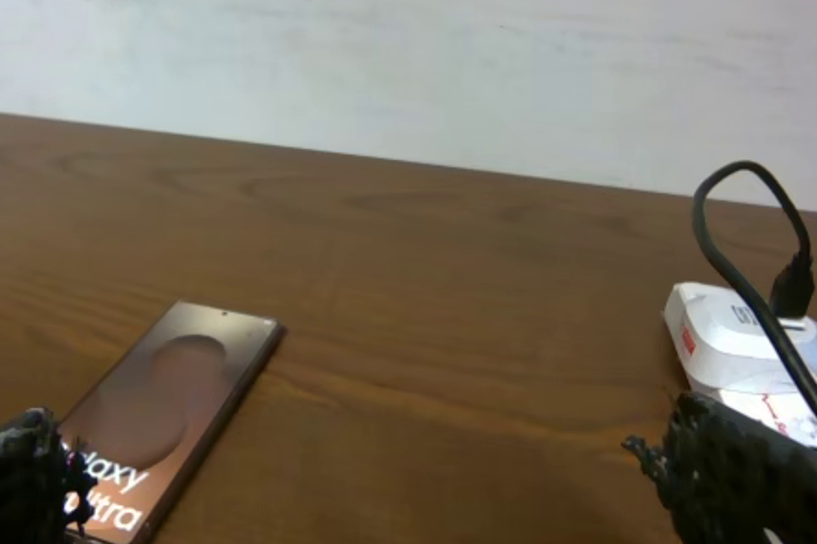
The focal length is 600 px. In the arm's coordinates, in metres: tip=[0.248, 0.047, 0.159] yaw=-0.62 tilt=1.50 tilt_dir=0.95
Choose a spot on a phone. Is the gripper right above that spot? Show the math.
Phone: pixel (145, 421)
Spot straight below the gripper: below the picture
Offset right in the picture ~ -0.105 m
Offset up in the picture ~ 0.160 m
Picture right, in the arm's axes = (cos(yaw), sin(yaw)) = (cos(-0.62), sin(-0.62)) = (0.814, -0.581)
Picture up, in the arm's axes = (-sin(yaw), cos(yaw)) = (0.581, 0.814)
Move = offset right * picture right + offset up * picture up = -0.105 * (0.814, -0.581) + 0.160 * (0.581, 0.814) = (0.007, 0.191) m
Goal = tip + move = (0.248, 0.047) + (0.007, 0.191) = (0.255, 0.238) m
Distance to move = sqrt(0.007**2 + 0.191**2) = 0.191 m
Lined up (within 0.02 m)? 0.191 >= 0.02, so no
